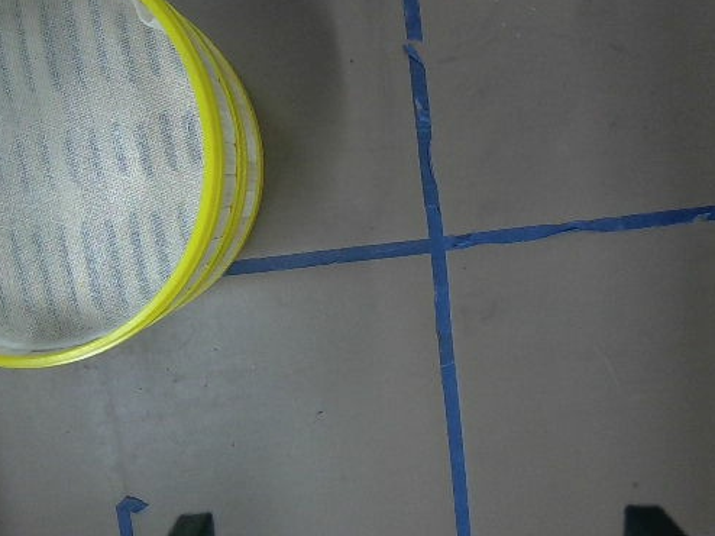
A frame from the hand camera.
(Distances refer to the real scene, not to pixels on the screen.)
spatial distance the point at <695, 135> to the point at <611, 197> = 0.07 meters
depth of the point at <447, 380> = 0.46 meters
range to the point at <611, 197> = 0.45 meters
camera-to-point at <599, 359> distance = 0.46 meters
